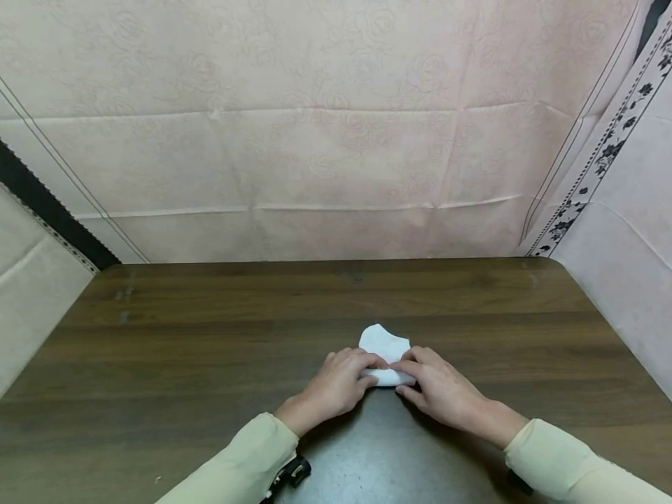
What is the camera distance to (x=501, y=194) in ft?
1.99

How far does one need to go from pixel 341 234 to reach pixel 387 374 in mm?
304

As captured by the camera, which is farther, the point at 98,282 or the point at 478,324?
the point at 98,282

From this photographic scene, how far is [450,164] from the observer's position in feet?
1.78

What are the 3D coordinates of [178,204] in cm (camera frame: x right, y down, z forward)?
(-27.9, -9.4, 60.6)

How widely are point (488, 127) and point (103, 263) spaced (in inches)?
31.11

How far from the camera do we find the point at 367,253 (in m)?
0.71

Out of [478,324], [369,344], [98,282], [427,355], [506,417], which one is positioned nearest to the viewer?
[506,417]

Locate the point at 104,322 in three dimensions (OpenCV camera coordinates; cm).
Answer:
(-41.3, 14.0, 61.8)

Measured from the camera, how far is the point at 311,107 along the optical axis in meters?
0.48

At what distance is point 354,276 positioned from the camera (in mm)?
701

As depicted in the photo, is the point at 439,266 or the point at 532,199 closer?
the point at 532,199

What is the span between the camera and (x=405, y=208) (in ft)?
2.00

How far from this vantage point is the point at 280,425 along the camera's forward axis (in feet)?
1.21

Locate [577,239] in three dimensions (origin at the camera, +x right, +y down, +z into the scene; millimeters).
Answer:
(507, -28, 671)

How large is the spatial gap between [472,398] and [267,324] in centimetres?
36.3

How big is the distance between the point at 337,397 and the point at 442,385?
133 millimetres

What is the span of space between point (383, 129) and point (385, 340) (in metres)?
0.36

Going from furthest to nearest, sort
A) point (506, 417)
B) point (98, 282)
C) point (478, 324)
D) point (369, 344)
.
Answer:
1. point (98, 282)
2. point (478, 324)
3. point (369, 344)
4. point (506, 417)

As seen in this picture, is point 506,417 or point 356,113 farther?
point 356,113

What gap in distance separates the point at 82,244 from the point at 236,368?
42.3 centimetres

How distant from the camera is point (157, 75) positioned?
43.7 cm

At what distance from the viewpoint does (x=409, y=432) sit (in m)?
0.46
